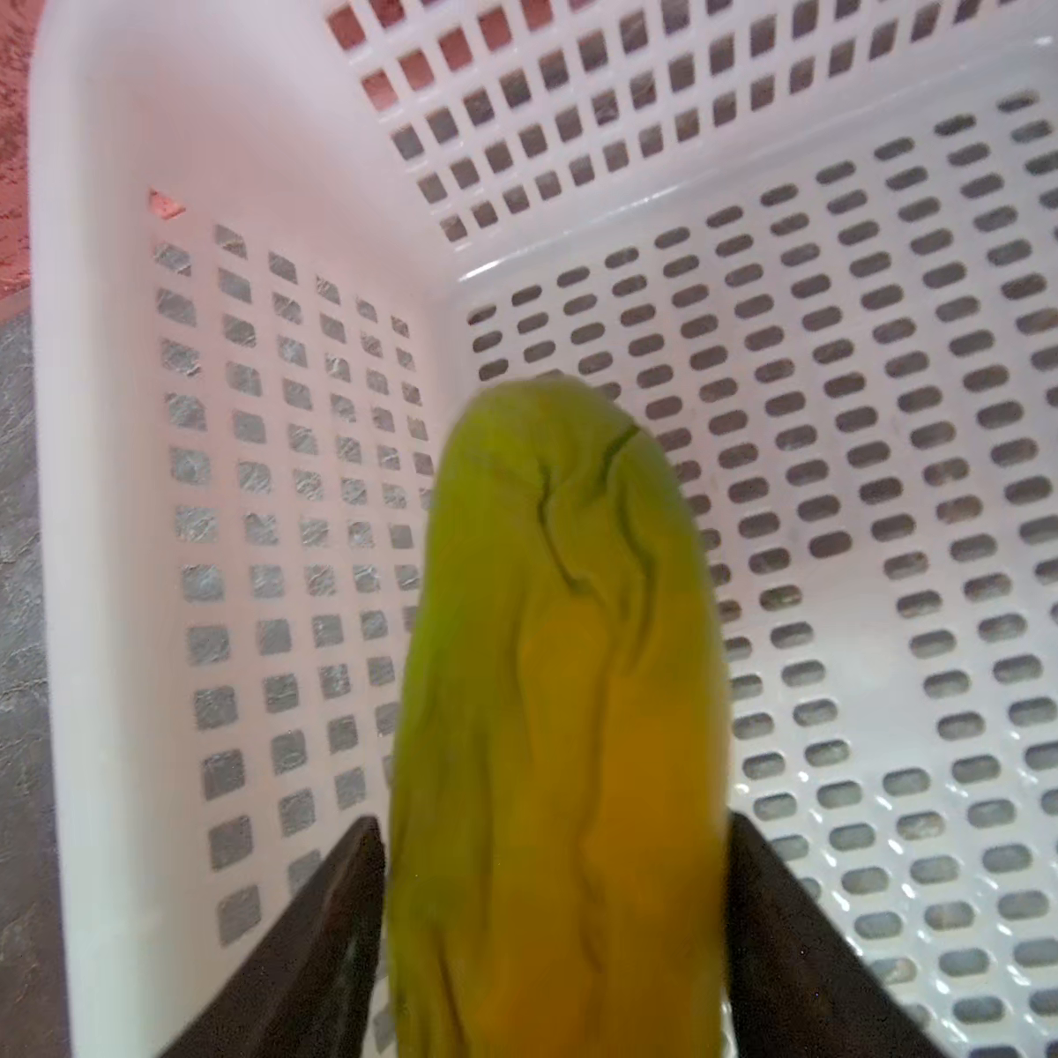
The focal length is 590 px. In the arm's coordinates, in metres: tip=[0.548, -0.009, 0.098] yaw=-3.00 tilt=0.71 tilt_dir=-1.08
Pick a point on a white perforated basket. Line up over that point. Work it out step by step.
White perforated basket: pixel (115, 458)
Spot straight below the gripper: (618, 767)
Error right in the image ≈ -0.070 m
Error up in the image ≈ 0.061 m
Image right, in the arm's axes = (cos(yaw), sin(yaw)) = (cos(-3.00), sin(-3.00)) = (-0.990, -0.141)
Image up, in the arm's axes = (-sin(yaw), cos(yaw)) = (0.141, -0.990)
Move = error right × image right + error up × image up = -0.070 × (-0.990, -0.141) + 0.061 × (0.141, -0.990) = (0.078, -0.051) m
Goal = tip + move = (0.548, -0.009) + (0.078, -0.051) = (0.626, -0.060) m
Length of the move = √(0.078² + (-0.051)²) = 0.093 m
Lined up already (within 0.02 m)? 0.093 ≥ 0.02, so no
